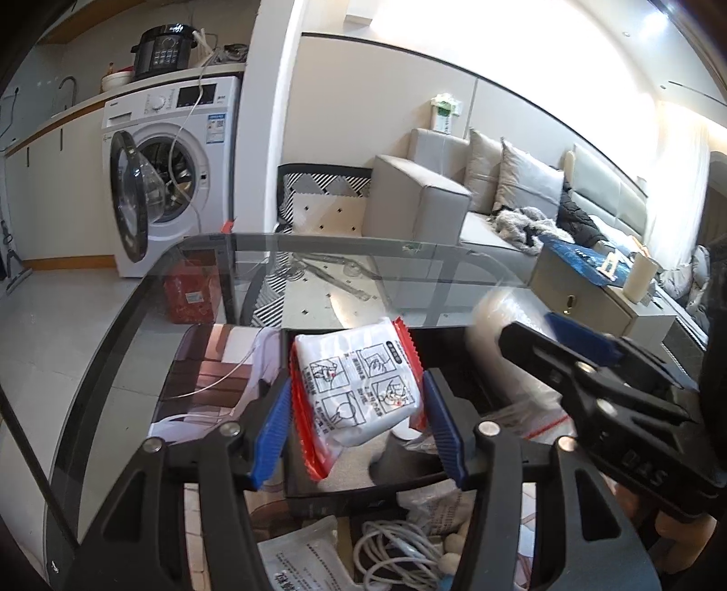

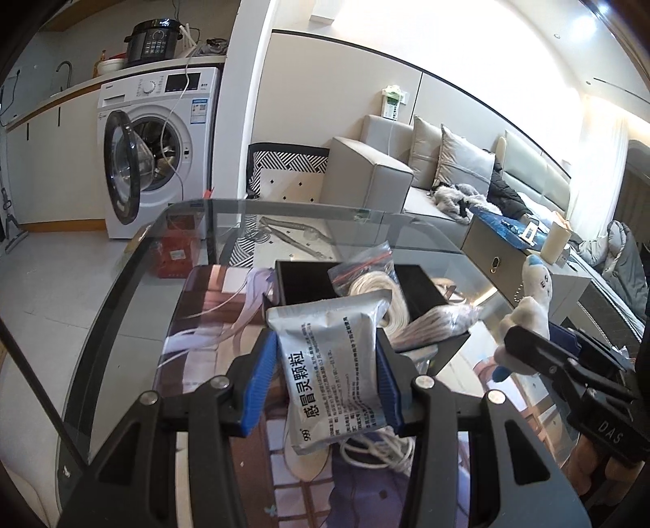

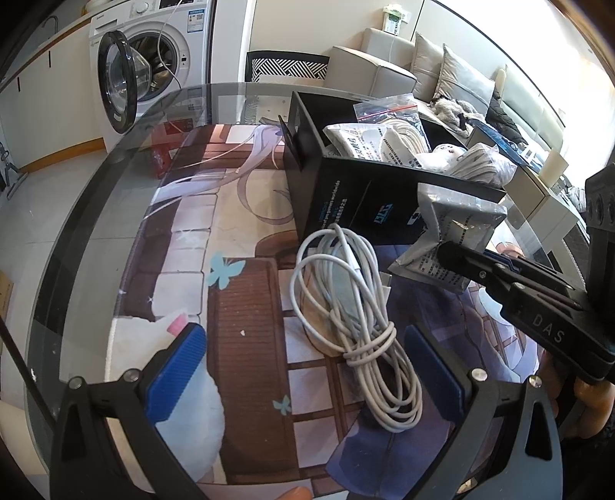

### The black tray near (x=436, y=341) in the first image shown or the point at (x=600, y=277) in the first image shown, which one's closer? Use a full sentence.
Comparing the point at (x=600, y=277) in the first image shown and the black tray near (x=436, y=341) in the first image shown, the smaller distance from the camera belongs to the black tray near (x=436, y=341) in the first image shown.

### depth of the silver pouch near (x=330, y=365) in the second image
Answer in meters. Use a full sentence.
The silver pouch near (x=330, y=365) in the second image has a depth from the camera of 0.110 meters.

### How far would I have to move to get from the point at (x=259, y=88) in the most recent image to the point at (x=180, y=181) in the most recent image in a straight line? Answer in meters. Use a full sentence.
The distance from the point at (x=259, y=88) in the most recent image to the point at (x=180, y=181) in the most recent image is 0.382 meters.

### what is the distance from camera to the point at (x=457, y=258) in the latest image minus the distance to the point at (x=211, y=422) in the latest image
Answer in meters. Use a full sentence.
From the camera, the point at (x=457, y=258) in the latest image is more distant than the point at (x=211, y=422) in the latest image by 0.039 meters.

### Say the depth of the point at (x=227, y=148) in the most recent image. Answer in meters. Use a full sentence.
The point at (x=227, y=148) in the most recent image appears at a camera distance of 0.229 meters.

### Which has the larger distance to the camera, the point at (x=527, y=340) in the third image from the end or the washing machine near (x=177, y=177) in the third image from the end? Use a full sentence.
Seen from the camera, of the point at (x=527, y=340) in the third image from the end and the washing machine near (x=177, y=177) in the third image from the end the further one is the washing machine near (x=177, y=177) in the third image from the end.

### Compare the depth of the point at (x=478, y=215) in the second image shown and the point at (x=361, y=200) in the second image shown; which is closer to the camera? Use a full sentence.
Checking the point at (x=478, y=215) in the second image shown against the point at (x=361, y=200) in the second image shown, the one with less depth is the point at (x=478, y=215) in the second image shown.

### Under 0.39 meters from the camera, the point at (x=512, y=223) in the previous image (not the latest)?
Nope

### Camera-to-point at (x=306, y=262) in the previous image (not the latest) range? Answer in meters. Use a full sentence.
The point at (x=306, y=262) in the previous image (not the latest) sits 0.256 meters from the camera.

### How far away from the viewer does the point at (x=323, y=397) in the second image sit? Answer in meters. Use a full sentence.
The distance between the camera and the point at (x=323, y=397) in the second image comes out to 0.108 meters.

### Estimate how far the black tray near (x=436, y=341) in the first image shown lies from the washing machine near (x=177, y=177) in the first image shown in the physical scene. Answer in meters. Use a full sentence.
The distance separating the washing machine near (x=177, y=177) in the first image shown and the black tray near (x=436, y=341) in the first image shown is roughly 1.105 meters.

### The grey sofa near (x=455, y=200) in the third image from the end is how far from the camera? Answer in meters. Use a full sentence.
The range from the camera to the grey sofa near (x=455, y=200) in the third image from the end is 0.846 meters.

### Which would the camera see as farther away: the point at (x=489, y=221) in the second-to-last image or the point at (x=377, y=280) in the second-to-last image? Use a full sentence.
From the camera's viewpoint, the farther of the point at (x=489, y=221) in the second-to-last image and the point at (x=377, y=280) in the second-to-last image is the point at (x=489, y=221) in the second-to-last image.

